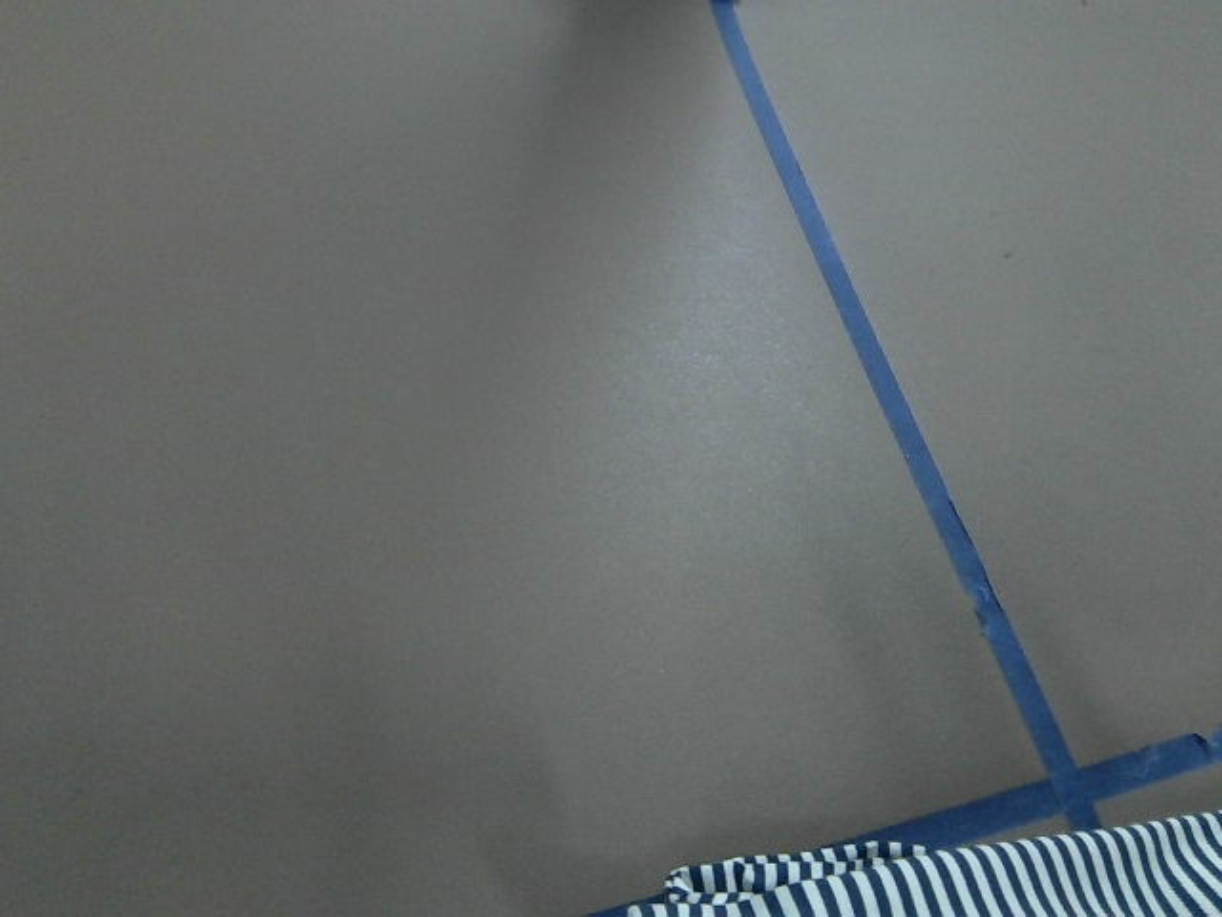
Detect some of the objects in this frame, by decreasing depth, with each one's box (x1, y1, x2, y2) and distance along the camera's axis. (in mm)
- blue tape: [592, 728, 1222, 917], 264 mm
- blue tape: [710, 0, 1100, 827], 261 mm
- striped cloth: [626, 814, 1222, 917], 249 mm

